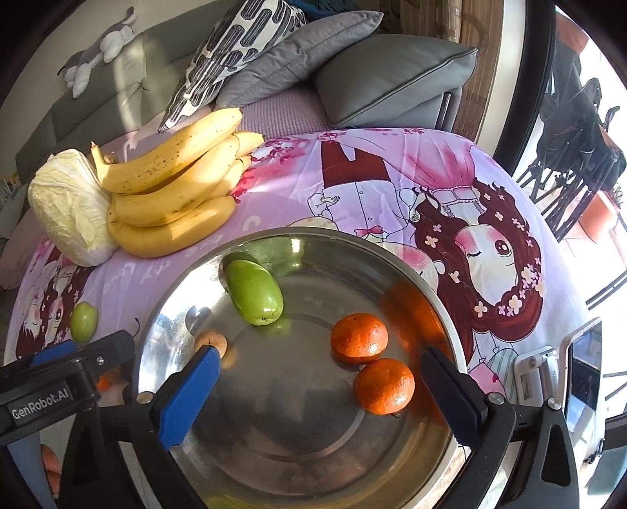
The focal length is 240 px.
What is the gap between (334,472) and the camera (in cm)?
12.5

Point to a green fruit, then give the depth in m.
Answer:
(255, 295), 0.164 m

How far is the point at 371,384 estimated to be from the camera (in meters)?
0.131

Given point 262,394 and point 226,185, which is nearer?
point 262,394

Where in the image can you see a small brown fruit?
[211,341]

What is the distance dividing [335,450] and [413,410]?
0.199 feet

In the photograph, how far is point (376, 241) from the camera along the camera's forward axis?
0.209 meters

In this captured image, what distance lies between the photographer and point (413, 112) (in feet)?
1.109

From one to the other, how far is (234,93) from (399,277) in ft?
1.619

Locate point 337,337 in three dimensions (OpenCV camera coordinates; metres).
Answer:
(0.013, 0.039, 0.151)

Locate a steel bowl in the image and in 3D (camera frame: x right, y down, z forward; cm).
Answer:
[298, 235], at (-1.6, -3.2, 18.7)

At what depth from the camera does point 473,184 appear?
245mm

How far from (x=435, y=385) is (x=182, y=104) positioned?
63.4cm

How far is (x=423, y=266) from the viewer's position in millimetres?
192

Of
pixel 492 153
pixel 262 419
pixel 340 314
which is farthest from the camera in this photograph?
pixel 492 153

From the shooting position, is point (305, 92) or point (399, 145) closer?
point (399, 145)

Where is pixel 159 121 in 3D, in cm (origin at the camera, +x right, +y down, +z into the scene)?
(-50.8, -49.7, 52.4)

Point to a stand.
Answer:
[548, 374]

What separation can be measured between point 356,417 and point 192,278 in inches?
6.46

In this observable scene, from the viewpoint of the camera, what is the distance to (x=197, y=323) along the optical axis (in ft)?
0.597

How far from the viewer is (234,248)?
0.186 metres
